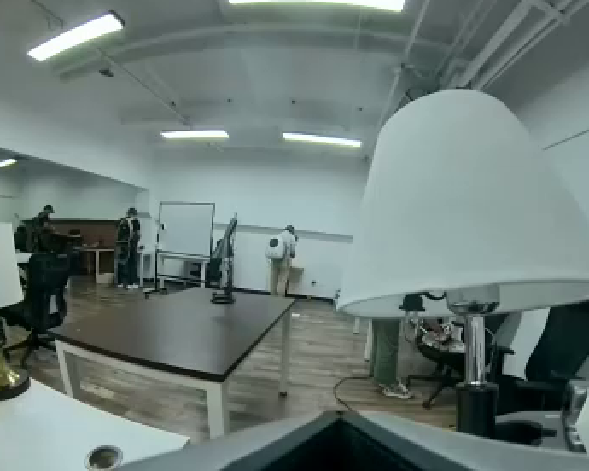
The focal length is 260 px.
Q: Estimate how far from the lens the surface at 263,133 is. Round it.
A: The camera is 16 ft from the surface at 263,133.
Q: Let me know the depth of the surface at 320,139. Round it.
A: 12 ft, roughly.
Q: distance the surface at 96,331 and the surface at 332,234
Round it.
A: About 15 ft apart.
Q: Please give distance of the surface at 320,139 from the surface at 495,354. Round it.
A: Around 11 ft, point to point.
